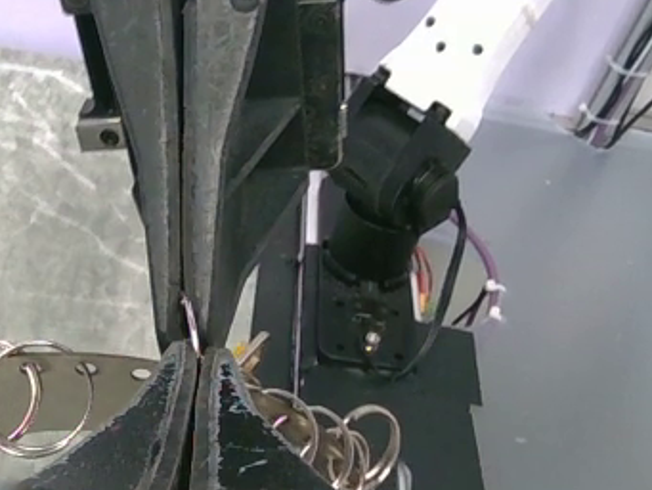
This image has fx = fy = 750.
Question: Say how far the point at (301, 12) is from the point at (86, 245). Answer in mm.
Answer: approx 390 mm

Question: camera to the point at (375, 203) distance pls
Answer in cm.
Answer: 49.0 cm from the camera.

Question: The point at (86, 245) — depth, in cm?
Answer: The depth is 53.7 cm.

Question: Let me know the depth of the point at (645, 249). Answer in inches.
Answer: Somewhere near 26.7 in.

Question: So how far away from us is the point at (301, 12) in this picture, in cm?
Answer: About 19.1 cm.

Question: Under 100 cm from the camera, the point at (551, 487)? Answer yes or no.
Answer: Yes.

